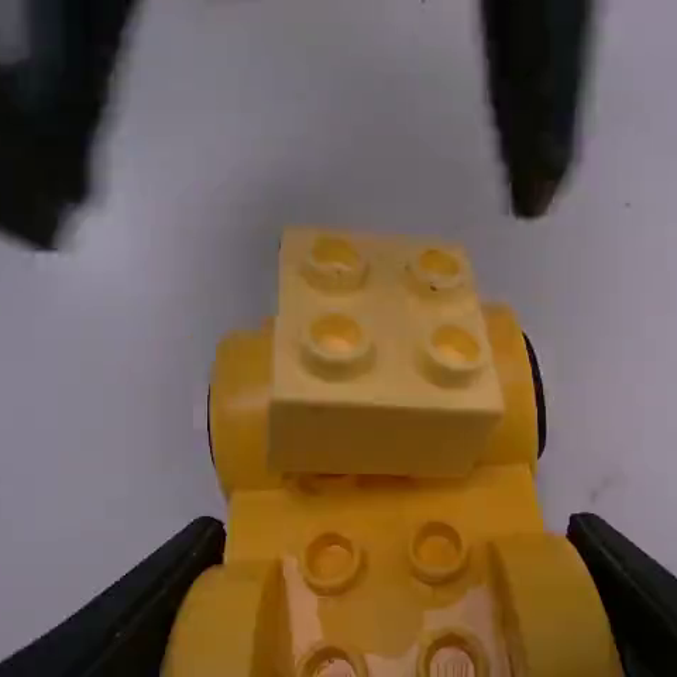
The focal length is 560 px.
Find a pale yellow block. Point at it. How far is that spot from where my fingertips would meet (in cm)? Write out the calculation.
Where the fingertips would meet: pixel (402, 548), depth ~ 9.5 cm
Pale yellow block: pixel (375, 346), depth ~ 7.8 cm
Forward = object depth - fingertip depth = 7.8 - 9.5 = -1.7 cm
Right of the fingertips ~ -0.4 cm
Down from the fingertips ~ -3.5 cm
Straight-line distance = sqrt(forward**2 + right**2 + down**2) = sqrt((-1.7)**2 + (-0.4)**2 + (-3.5)**2) = 3.9 cm
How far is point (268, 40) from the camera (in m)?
0.270
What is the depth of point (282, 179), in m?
0.190
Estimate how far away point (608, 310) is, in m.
0.141
